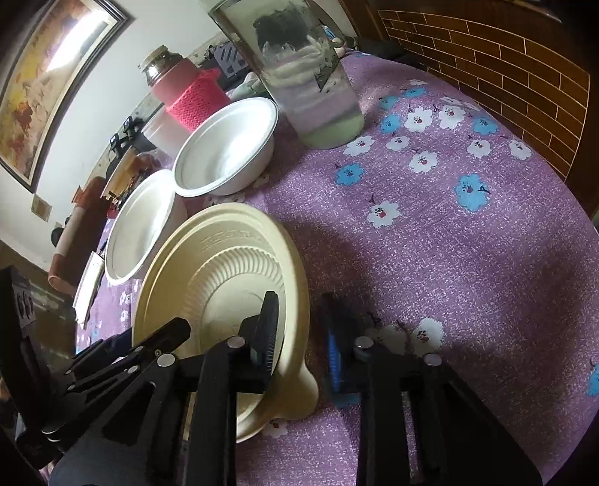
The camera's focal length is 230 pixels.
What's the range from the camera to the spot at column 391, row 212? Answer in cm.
13.4 centimetres
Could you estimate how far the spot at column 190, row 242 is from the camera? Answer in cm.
16.2 centimetres
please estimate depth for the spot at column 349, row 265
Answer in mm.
133 millimetres
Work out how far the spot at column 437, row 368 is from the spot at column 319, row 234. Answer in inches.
4.4 inches
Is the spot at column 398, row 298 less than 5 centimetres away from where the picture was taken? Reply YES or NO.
NO
